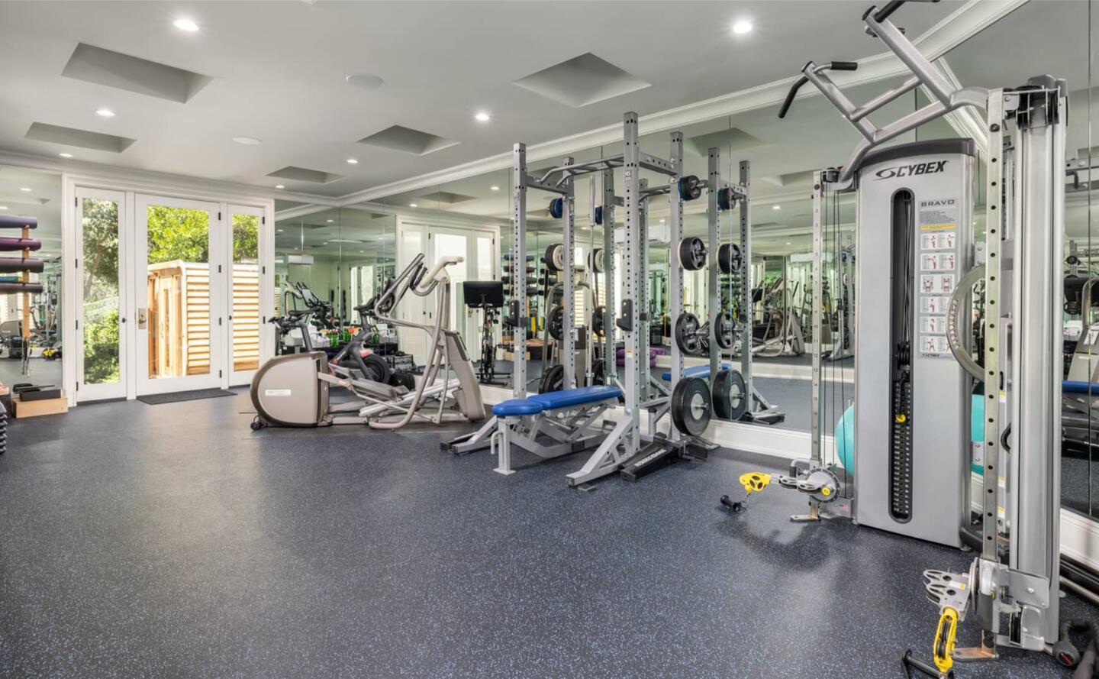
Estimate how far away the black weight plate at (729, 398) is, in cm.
440.2
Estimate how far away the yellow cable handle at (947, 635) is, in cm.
160.3
